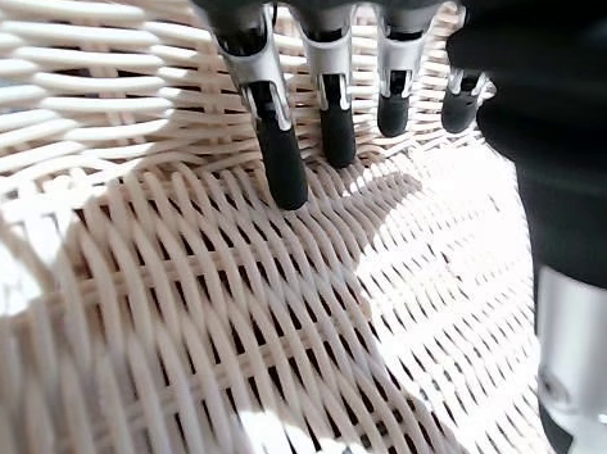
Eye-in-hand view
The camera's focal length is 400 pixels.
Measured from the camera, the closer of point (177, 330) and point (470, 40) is point (470, 40).
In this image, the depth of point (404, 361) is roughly 0.138 m.
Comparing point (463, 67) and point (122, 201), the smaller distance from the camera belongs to point (463, 67).
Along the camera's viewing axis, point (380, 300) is 0.151 m out.
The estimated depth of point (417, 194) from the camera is 0.206 m.
